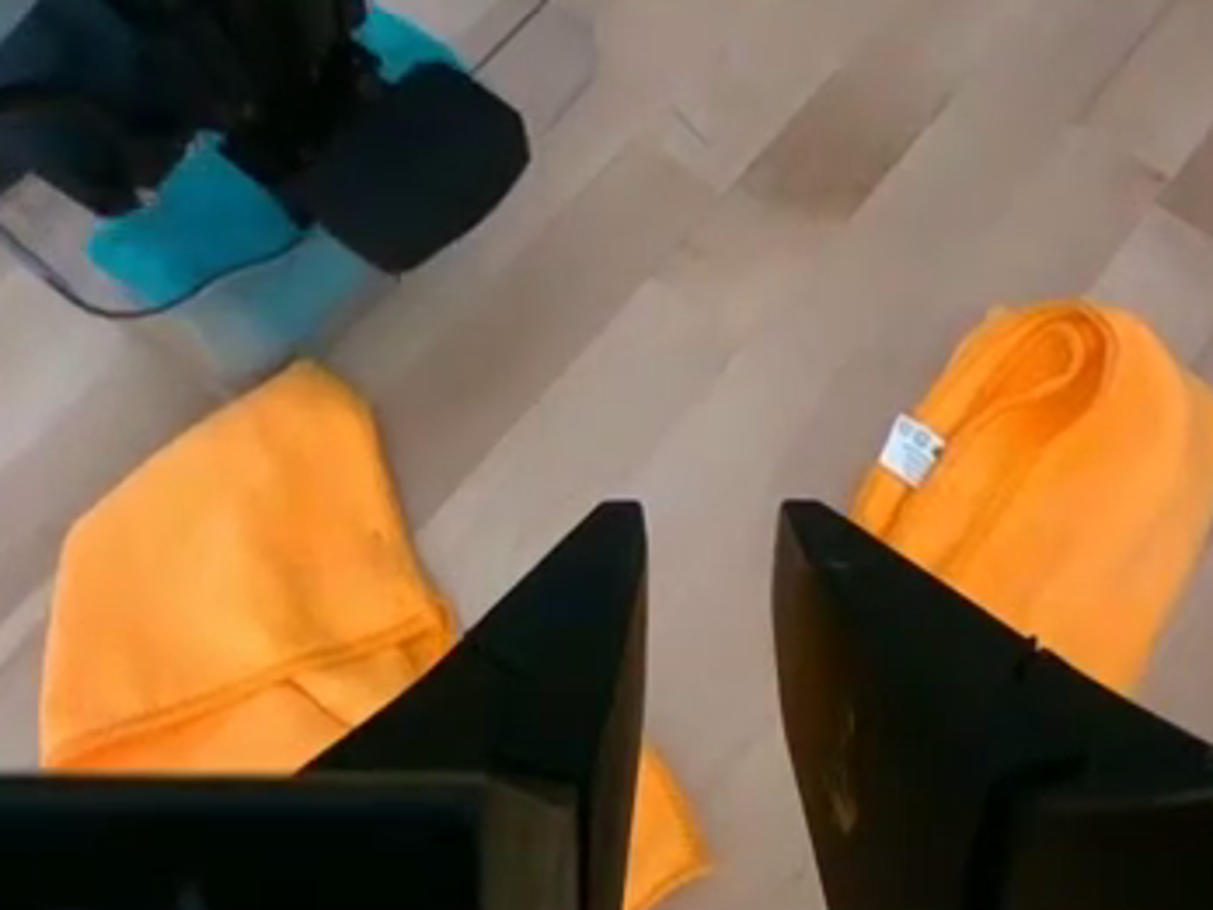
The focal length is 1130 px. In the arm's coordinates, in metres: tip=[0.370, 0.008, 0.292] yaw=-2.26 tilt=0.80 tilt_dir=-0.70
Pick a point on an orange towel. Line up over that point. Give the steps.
Orange towel: pixel (252, 611)
Where the gripper would land: (630, 820)
Error right in the image: about -0.127 m
Error up in the image: about 0.063 m
Image right, in the arm's axes = (cos(yaw), sin(yaw)) = (cos(-2.26), sin(-2.26)) = (-0.636, -0.772)
Image up, in the arm's axes = (-sin(yaw), cos(yaw)) = (0.772, -0.636)
Move = error right * image right + error up * image up = -0.127 * (-0.636, -0.772) + 0.063 * (0.772, -0.636) = (0.129, 0.058) m
Goal = tip + move = (0.370, 0.008) + (0.129, 0.058) = (0.499, 0.066) m
Length of the move = sqrt(0.129^2 + 0.058^2) = 0.141 m
Lined up to begin with (within 0.02 m)? 0.141 >= 0.02, so no
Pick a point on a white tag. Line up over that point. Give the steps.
White tag: pixel (911, 451)
Where the gripper would land: (630, 820)
Error right in the image: about 0.100 m
Error up in the image: about 0.118 m
Image right, in the arm's axes = (cos(yaw), sin(yaw)) = (cos(-2.26), sin(-2.26)) = (-0.636, -0.772)
Image up, in the arm's axes = (-sin(yaw), cos(yaw)) = (0.772, -0.636)
Move = error right * image right + error up * image up = 0.100 * (-0.636, -0.772) + 0.118 * (0.772, -0.636) = (0.027, -0.152) m
Goal = tip + move = (0.370, 0.008) + (0.027, -0.152) = (0.397, -0.144) m
Length of the move = sqrt(0.027^2 + (-0.152)^2) = 0.154 m
Lined up to begin with (within 0.02 m)? 0.154 >= 0.02, so no
